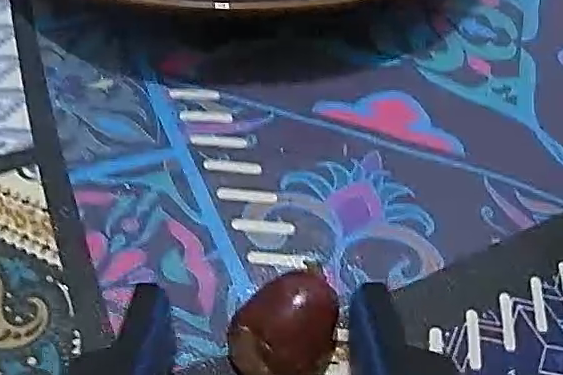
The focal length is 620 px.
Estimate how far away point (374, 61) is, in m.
0.19
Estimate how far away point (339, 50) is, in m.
0.19
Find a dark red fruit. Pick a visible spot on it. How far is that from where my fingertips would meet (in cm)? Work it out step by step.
Where the fingertips would meet: at (262, 306), depth ≈ 13.1 cm
Dark red fruit: at (284, 327), depth ≈ 11.7 cm
Ahead = object depth - fingertip depth = 11.7 - 13.1 = -1.4 cm
Right of the fingertips ≈ 0.4 cm
Down from the fingertips ≈ 0.1 cm
Total distance = √(ahead² + right² + down²) = √((-1.4)² + 0.4² + 0.1²) = 1.5 cm
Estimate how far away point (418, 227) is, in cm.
14.8
